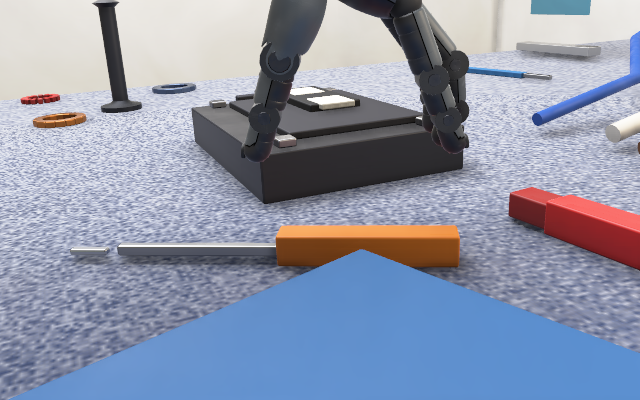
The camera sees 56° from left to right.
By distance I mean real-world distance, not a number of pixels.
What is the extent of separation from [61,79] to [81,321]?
167.0cm

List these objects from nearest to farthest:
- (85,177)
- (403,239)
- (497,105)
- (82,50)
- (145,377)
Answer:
(145,377), (403,239), (85,177), (497,105), (82,50)

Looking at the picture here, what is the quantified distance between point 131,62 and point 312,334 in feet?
6.049

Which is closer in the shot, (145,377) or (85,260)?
(145,377)

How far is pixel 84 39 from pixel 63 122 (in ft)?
3.397

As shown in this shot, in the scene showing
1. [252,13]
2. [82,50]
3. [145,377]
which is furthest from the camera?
[252,13]

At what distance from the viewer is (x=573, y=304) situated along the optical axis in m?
0.340

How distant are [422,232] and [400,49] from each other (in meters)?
1.964

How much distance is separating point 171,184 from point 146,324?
0.277m

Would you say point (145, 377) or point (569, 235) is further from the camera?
point (569, 235)

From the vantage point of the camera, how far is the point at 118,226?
1.616ft

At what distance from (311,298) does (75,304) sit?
0.199 m

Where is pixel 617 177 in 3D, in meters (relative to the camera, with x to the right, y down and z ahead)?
(0.274, -0.021, 0.554)

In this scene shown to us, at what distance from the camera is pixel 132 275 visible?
40.3 cm

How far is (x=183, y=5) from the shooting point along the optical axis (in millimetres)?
1904

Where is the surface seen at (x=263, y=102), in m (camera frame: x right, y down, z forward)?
(-0.032, -0.056, 0.345)

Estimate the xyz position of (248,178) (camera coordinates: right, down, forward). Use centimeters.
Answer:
(-6.6, -2.0, 55.8)

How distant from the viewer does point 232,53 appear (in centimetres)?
200.8

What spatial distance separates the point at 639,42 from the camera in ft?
3.032

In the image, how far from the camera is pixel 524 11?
2245 mm

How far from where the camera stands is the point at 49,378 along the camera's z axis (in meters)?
0.295

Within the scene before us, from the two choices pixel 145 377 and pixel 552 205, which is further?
pixel 552 205

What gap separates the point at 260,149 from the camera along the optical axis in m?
0.356
